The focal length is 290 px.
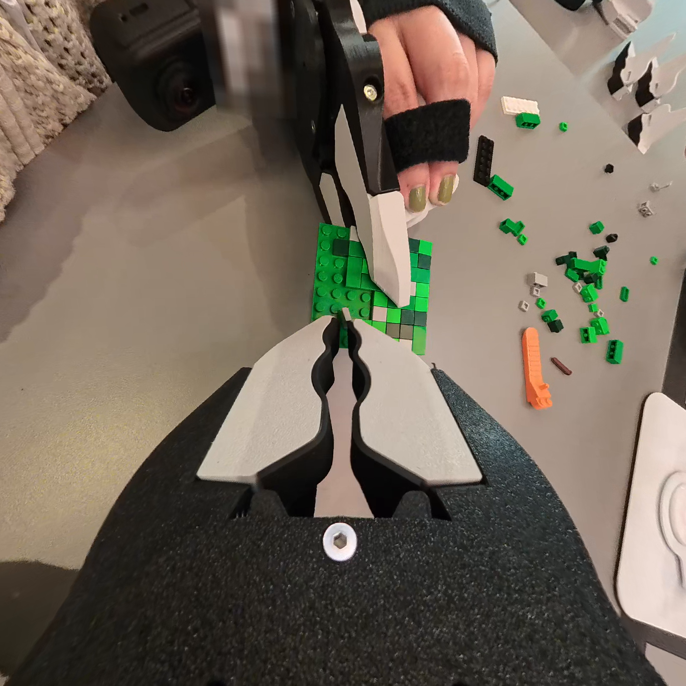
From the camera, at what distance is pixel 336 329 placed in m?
0.120

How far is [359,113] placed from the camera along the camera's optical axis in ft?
0.369

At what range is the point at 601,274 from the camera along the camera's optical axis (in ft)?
0.989

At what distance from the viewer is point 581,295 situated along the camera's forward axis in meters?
0.302

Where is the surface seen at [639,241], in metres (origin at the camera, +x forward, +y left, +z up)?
(0.347, -0.358, 0.122)

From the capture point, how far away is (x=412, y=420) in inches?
3.02

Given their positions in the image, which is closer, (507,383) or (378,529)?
(378,529)

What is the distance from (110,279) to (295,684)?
0.196m

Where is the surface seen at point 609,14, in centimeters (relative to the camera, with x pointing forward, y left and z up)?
(41.8, -38.8, 47.8)

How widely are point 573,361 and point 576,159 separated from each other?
0.754ft

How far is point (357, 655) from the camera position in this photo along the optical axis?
0.038m

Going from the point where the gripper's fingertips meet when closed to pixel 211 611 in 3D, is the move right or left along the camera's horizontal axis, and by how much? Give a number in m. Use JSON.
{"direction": "left", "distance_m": 0.019}

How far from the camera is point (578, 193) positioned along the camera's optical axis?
0.318m

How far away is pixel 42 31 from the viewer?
0.424ft

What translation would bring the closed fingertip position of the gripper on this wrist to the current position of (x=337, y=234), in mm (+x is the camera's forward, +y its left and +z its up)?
(7, 3, 47)

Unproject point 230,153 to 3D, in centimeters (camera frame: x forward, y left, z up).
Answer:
(19.4, 7.6, 12.8)

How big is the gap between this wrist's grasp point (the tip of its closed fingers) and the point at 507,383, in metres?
0.190

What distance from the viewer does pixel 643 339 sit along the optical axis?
1.084 ft

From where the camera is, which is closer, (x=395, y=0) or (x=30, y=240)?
(x=395, y=0)

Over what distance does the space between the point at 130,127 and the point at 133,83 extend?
71mm

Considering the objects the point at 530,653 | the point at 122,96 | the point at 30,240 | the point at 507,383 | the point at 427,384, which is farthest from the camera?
the point at 507,383

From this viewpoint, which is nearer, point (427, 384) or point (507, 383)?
point (427, 384)

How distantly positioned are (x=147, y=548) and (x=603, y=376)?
1.295ft

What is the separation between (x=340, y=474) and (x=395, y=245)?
151 mm

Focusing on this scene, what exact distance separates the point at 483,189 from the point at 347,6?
0.205 meters

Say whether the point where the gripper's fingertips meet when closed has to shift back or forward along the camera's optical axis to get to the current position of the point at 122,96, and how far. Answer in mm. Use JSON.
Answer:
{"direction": "forward", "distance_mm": 32}

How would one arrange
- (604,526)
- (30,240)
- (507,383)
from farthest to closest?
(604,526)
(507,383)
(30,240)
